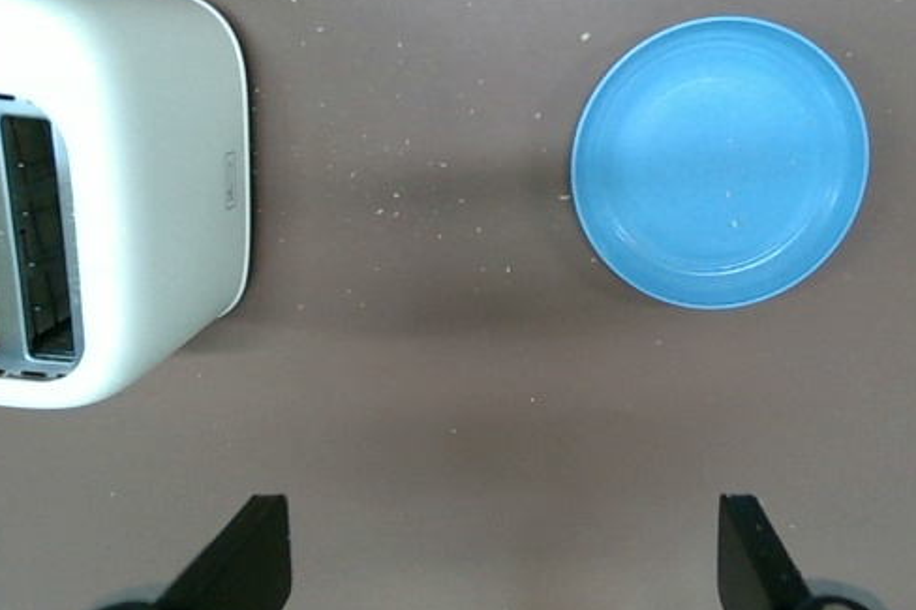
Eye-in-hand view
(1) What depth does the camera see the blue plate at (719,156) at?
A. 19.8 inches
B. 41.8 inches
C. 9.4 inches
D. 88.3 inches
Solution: A
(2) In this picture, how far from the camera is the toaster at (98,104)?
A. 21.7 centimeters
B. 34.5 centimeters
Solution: B
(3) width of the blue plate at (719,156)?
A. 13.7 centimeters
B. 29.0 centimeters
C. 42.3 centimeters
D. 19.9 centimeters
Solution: D
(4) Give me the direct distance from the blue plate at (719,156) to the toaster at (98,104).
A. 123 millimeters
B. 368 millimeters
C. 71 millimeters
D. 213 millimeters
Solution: B
